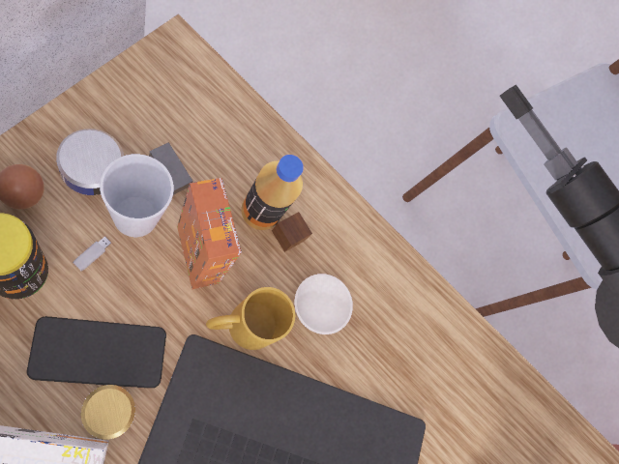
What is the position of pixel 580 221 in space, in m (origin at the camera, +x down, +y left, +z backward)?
(-0.012, -0.312, -0.683)

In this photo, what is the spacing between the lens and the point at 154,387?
2.343ft

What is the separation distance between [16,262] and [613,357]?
169.4 centimetres

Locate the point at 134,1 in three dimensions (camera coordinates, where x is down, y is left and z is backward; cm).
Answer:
(-37.3, 28.3, -92.5)

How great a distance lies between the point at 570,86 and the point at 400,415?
947mm

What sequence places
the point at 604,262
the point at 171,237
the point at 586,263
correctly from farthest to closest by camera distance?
the point at 586,263, the point at 171,237, the point at 604,262

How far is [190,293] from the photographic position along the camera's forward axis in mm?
769

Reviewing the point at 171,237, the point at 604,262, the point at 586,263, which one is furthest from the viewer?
the point at 586,263

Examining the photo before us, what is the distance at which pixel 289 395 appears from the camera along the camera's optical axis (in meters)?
0.757

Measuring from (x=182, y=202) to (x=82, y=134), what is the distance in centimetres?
15.8

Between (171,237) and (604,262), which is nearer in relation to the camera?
(604,262)

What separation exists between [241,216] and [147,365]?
24.2cm

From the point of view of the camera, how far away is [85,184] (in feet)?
2.410

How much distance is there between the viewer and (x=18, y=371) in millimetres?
680

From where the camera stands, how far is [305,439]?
747mm

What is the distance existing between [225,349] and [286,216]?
8.40 inches

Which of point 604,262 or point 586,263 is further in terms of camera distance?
point 586,263

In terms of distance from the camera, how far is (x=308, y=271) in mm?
828

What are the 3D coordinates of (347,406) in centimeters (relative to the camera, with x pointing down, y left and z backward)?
(23.3, -5.0, -77.6)

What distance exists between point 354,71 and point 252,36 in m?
0.323

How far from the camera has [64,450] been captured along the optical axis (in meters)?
0.501

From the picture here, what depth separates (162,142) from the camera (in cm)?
81.9
